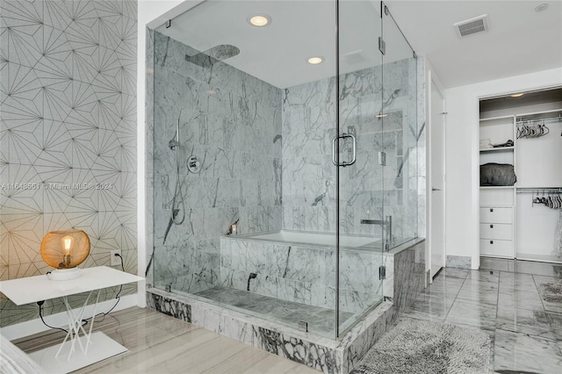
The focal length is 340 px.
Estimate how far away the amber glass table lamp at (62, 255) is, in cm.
184.9
